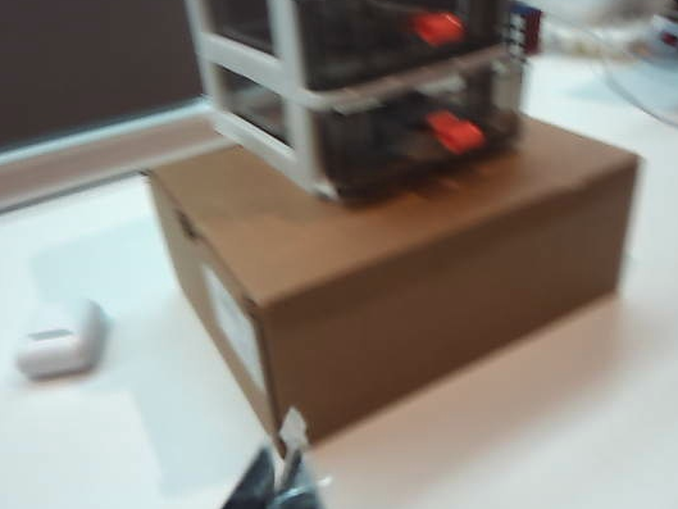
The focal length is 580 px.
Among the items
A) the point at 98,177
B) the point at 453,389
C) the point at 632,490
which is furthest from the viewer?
the point at 98,177

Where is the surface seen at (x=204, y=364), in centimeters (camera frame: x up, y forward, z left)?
(-6.4, 33.9, 7.8)

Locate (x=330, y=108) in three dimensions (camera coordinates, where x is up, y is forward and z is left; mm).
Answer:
(70, 278, 4)

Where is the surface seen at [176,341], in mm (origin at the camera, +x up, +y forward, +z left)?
(-53, 359, 100)

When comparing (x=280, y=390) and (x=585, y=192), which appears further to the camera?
(x=585, y=192)

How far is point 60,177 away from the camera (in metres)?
0.596

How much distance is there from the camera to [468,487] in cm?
26.0

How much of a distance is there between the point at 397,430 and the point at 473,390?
48mm

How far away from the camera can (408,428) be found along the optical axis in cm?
29.0

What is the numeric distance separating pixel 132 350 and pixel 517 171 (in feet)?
0.815

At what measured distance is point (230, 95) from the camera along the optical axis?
0.381 m

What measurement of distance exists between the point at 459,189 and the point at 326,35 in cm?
10.5

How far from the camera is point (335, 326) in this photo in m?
0.261

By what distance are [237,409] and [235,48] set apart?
202mm

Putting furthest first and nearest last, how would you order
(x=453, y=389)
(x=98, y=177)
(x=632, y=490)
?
(x=98, y=177), (x=453, y=389), (x=632, y=490)

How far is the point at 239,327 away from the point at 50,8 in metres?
0.497

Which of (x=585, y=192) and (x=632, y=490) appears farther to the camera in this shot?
(x=585, y=192)

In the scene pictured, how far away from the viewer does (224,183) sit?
332mm

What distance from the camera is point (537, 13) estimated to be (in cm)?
82.7

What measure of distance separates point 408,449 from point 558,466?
67mm

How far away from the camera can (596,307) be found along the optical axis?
1.172 feet

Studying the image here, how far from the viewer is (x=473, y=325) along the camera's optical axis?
31.4cm

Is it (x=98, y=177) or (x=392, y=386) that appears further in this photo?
(x=98, y=177)
